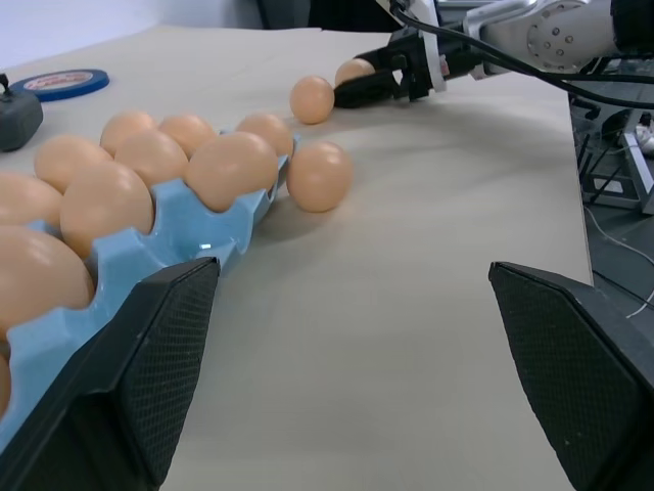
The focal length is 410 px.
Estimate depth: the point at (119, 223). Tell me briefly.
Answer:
Close to 18 cm.
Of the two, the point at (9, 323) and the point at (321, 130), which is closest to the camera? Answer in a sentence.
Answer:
I'd say the point at (9, 323).
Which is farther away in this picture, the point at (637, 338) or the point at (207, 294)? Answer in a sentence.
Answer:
My answer is the point at (207, 294).
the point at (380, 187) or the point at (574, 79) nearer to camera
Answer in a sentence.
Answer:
That's the point at (380, 187).
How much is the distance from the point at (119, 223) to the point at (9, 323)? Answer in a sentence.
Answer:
It comes to 6 cm.
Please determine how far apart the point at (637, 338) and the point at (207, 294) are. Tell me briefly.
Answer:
8 cm
